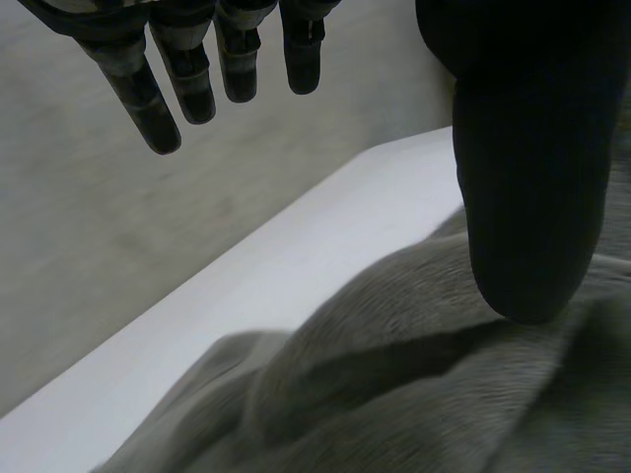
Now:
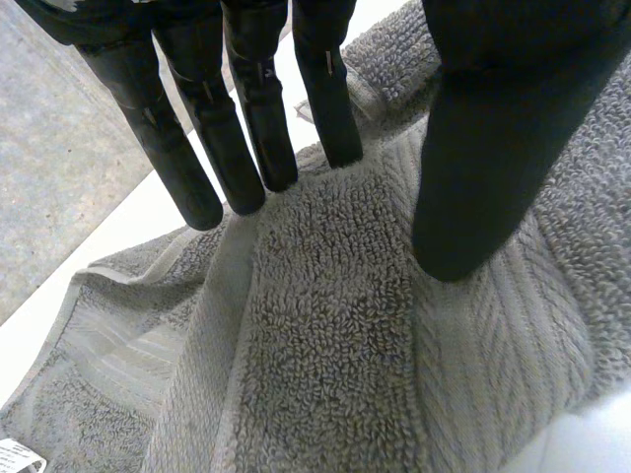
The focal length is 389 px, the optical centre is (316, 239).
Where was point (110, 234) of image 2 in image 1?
[80, 380]
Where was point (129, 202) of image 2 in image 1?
[108, 347]
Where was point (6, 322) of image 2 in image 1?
out of view
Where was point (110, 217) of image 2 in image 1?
[87, 359]
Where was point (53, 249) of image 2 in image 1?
[23, 384]
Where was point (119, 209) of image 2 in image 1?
[97, 352]
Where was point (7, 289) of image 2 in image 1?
out of view
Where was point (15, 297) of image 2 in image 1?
out of view
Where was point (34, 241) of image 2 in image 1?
[7, 376]
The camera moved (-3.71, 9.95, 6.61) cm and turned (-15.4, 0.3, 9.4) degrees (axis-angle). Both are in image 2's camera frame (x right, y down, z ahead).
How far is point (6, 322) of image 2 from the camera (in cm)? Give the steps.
Same point in image 1: out of view, so can't triangulate
Estimated depth ≈ 44.1 cm
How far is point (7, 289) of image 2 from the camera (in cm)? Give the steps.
Same point in image 1: out of view, so can't triangulate
Estimated depth ≈ 45.0 cm
